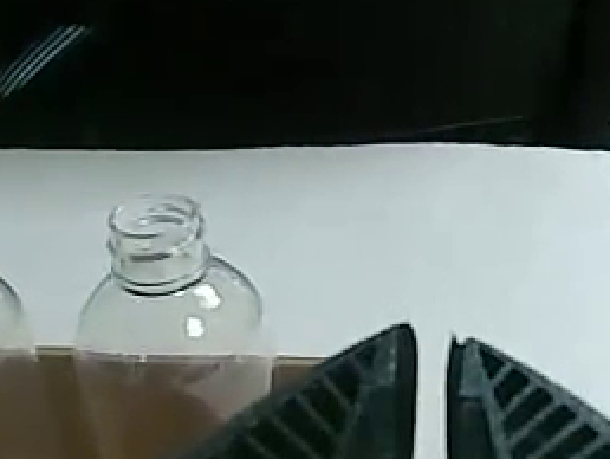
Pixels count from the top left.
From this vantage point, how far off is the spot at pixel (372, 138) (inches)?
roughly 27.4in
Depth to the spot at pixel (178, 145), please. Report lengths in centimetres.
roughly 71.1cm
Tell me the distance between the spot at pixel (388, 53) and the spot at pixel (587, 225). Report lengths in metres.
roughly 0.259m
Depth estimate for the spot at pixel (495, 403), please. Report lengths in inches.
roughly 4.9in
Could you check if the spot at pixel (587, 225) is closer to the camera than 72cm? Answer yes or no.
yes
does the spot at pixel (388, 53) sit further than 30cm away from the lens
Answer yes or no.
yes
